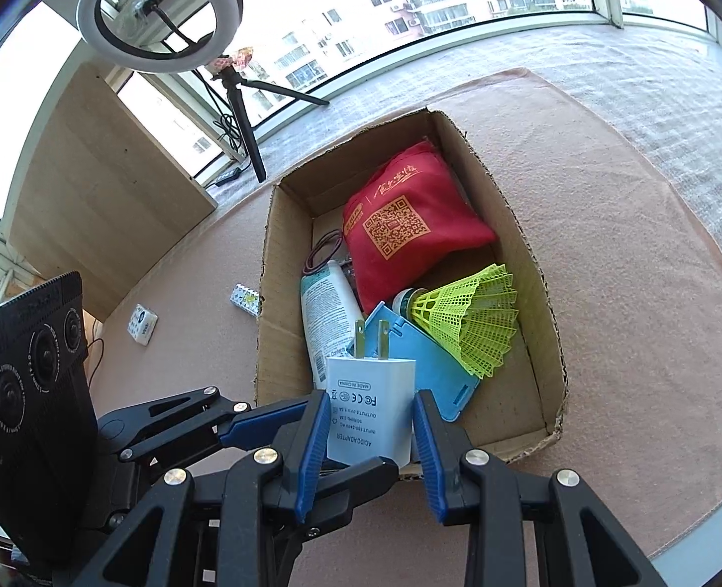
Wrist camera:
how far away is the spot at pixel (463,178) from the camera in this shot Maybe 222 millimeters.
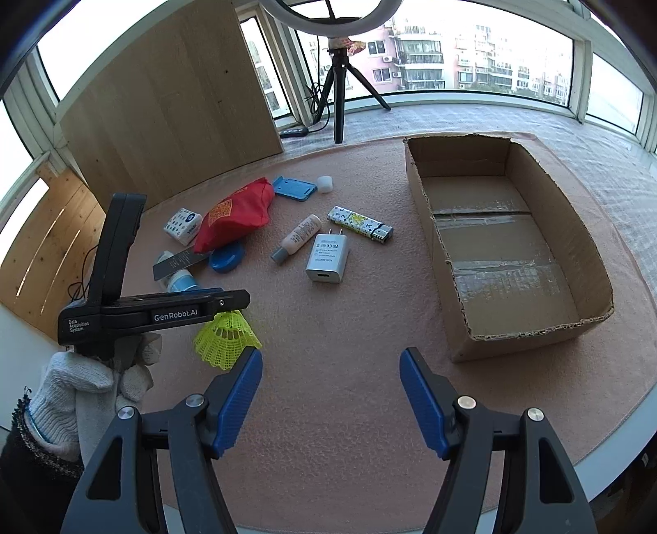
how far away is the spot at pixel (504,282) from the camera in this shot Maybe 210 millimeters.
